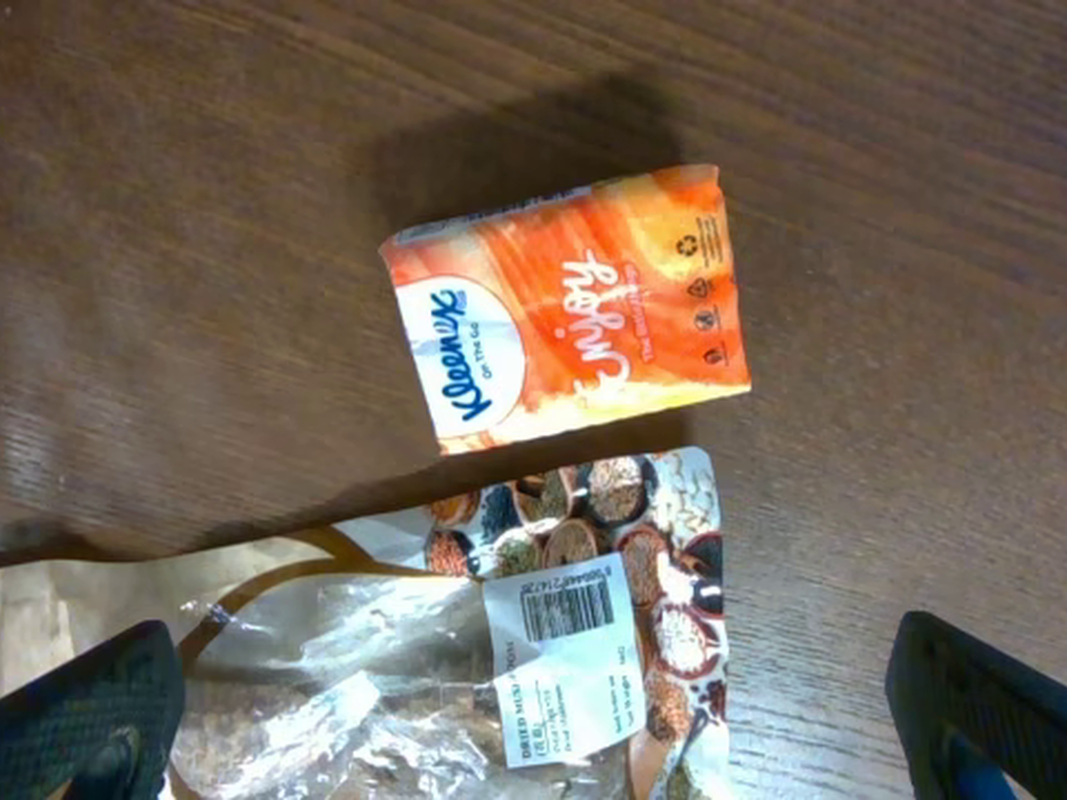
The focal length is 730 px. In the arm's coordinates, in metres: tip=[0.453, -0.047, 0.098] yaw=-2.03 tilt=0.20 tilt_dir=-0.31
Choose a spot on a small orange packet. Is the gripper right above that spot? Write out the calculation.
Small orange packet: pixel (565, 292)
Spot straight below the gripper: (548, 429)
Offset right in the image ≈ 0.004 m
Offset up in the image ≈ 0.040 m
Image right, in the arm's axes = (cos(yaw), sin(yaw)) = (cos(-2.03), sin(-2.03)) = (-0.443, -0.896)
Image up, in the arm's axes = (-sin(yaw), cos(yaw)) = (0.896, -0.443)
Move = offset right × image right + offset up × image up = 0.004 × (-0.443, -0.896) + 0.040 × (0.896, -0.443) = (0.034, -0.021) m
Target = tip + move = (0.453, -0.047) + (0.034, -0.021) = (0.487, -0.068) m
Distance to move = √(0.034² + (-0.021)²) = 0.040 m
Lined up (within 0.02 m)? 0.040 ≥ 0.02, so no
